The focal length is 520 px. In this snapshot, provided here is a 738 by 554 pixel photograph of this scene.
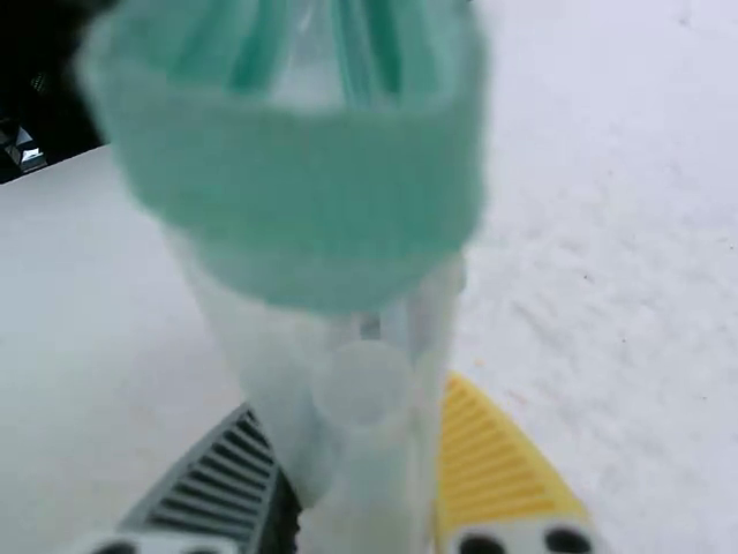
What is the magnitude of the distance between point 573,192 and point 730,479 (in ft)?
0.60

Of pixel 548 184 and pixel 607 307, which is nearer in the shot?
pixel 607 307

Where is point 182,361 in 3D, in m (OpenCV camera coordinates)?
(-0.101, 0.045, 0.282)

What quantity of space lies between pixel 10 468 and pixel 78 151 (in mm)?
442

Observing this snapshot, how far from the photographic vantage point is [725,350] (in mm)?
248

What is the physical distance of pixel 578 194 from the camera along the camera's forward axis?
329mm

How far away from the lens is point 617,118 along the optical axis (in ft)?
1.22

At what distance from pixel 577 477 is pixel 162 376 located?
208mm

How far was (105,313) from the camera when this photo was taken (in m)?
0.31

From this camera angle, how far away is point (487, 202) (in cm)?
32.9

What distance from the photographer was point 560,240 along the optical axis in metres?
0.31

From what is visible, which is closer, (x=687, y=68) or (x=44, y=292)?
(x=44, y=292)

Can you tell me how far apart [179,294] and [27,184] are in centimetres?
20.2

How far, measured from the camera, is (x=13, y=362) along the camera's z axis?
0.30 m

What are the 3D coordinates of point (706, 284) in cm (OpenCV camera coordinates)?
(17.6, 0.3, 27.4)

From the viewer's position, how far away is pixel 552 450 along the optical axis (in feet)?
0.74

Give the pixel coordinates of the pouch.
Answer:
(313, 196)

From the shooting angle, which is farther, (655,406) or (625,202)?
(625,202)
